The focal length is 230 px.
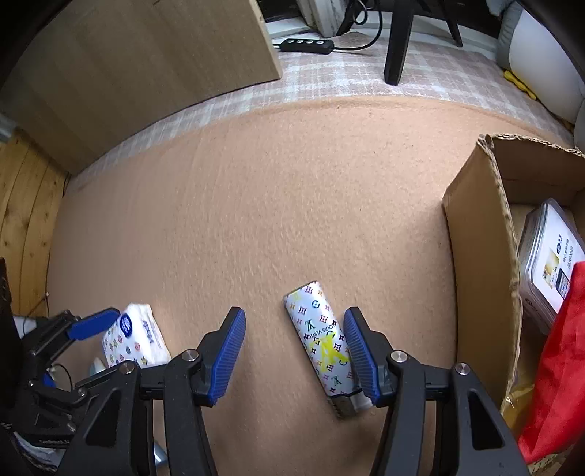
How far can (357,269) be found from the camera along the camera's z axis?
129 millimetres

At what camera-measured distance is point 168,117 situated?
0.230 metres

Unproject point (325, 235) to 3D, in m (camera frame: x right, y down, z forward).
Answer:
(0.021, -0.012, 0.138)

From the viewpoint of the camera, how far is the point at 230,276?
150 millimetres

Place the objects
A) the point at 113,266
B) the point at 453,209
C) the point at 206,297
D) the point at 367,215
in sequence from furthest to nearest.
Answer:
the point at 113,266, the point at 206,297, the point at 367,215, the point at 453,209

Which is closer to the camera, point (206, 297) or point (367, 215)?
point (367, 215)

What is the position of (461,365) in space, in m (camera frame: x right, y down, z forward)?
(0.066, 0.043, 0.061)

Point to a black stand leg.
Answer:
(398, 44)

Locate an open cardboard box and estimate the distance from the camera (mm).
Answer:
[478, 238], 78 mm

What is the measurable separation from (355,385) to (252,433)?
0.288ft

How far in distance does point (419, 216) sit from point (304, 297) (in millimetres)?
86

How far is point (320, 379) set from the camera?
0.112m

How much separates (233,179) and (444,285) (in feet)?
0.544

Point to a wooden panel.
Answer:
[146,66]

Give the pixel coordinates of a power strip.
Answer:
[305,44]

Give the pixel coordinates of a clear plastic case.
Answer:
(547, 256)

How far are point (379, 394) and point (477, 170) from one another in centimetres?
9.8

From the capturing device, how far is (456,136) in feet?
0.404

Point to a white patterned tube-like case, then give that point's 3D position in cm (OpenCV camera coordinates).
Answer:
[323,342], at (1.7, 4.6, 11.4)

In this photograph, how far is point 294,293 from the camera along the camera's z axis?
12.6 cm

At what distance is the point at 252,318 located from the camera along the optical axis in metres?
0.140

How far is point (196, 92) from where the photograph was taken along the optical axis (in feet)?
0.653

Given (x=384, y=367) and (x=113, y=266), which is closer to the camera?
(x=384, y=367)
